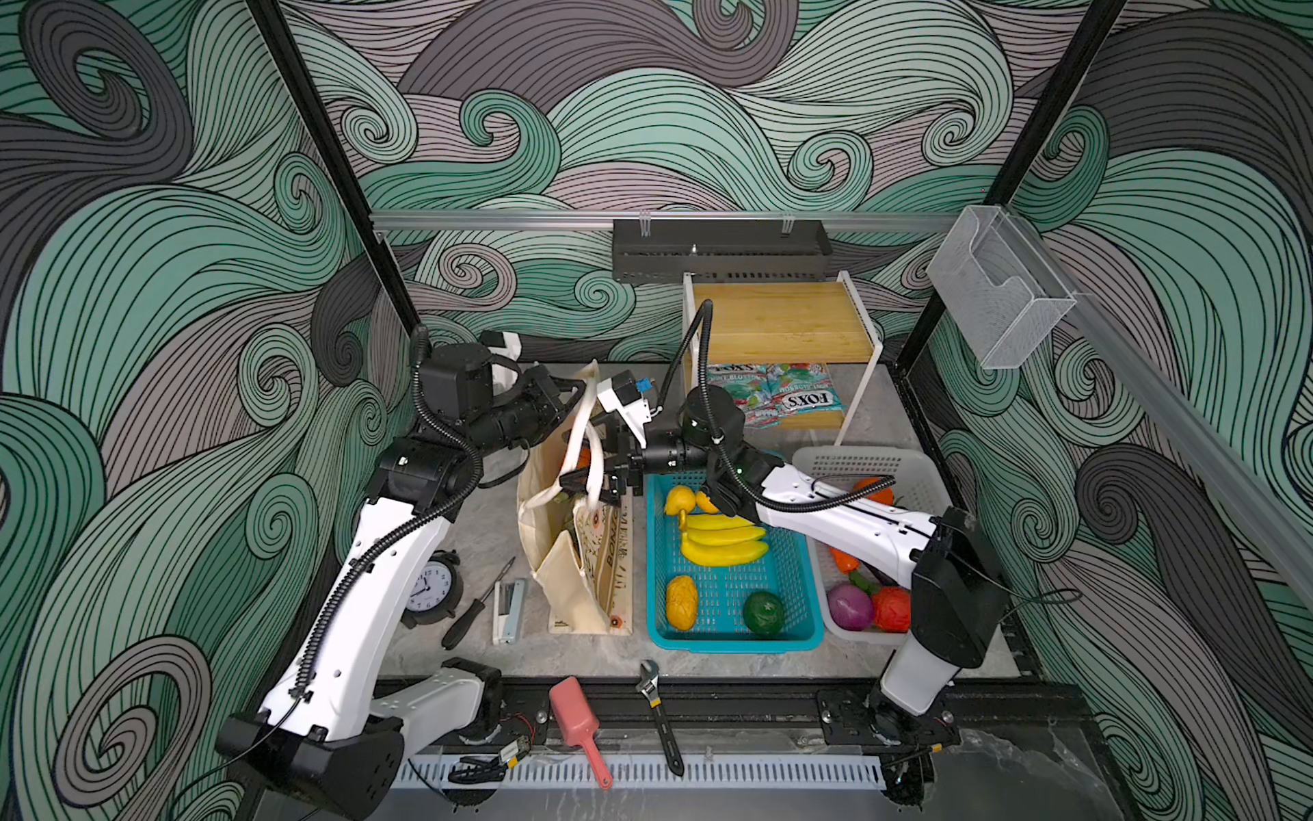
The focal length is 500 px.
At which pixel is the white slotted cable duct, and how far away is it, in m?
(858, 772), 0.712 m
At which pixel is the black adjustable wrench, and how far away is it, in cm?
(648, 683), 77.5 cm
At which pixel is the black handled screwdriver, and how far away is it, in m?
(474, 611), 0.845 m
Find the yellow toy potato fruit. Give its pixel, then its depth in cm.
(682, 600), 81.9 cm
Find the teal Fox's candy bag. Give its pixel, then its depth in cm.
(792, 388), 93.2 cm
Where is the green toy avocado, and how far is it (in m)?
(763, 611), 0.805 m
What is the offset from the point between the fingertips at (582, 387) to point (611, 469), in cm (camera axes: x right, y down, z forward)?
4.5, 9.8, -10.2
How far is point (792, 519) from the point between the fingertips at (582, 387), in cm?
31.5
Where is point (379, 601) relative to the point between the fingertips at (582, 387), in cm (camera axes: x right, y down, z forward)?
-13.2, 18.4, -27.0
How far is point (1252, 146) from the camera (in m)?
0.558
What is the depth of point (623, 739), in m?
0.736
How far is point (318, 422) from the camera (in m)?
0.859
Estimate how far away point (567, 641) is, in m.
0.829
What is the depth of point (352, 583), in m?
0.409
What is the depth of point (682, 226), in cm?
96.0
